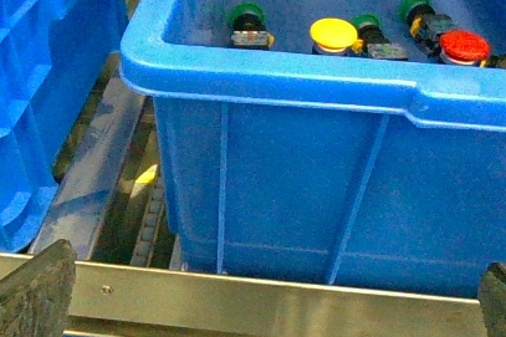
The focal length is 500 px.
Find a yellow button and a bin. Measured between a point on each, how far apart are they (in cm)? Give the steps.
Yellow button: pixel (336, 34), depth ≈ 42.6 cm
Bin: pixel (352, 170), depth ≈ 22.3 cm
Difference in the image plane ≈ 11.7 cm
Depth difference = 42.6 − 22.3 = 20.3 cm
Total distance = √(difference in the image plane² + depth difference²) = √(11.7² + 20.3²) = 23.4 cm
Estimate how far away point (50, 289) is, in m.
0.089
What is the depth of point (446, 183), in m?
0.223
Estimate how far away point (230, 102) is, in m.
0.202
